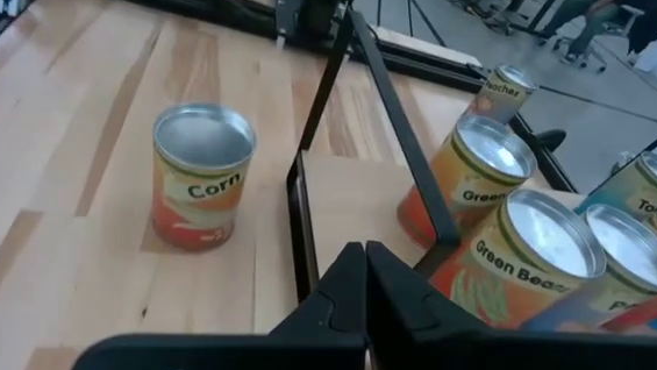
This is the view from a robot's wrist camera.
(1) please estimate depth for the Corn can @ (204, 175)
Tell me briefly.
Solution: 0.242 meters.
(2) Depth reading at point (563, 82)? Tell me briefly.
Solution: It's about 3.819 meters away.
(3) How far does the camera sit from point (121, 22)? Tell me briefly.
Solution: I'd estimate 0.482 meters.
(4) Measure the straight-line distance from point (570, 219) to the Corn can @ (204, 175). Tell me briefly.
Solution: Best guess: 0.240 meters.
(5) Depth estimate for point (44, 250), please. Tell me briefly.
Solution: Point (44, 250) sits about 0.257 meters away.
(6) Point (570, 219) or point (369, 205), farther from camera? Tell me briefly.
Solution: Point (369, 205) is further away.
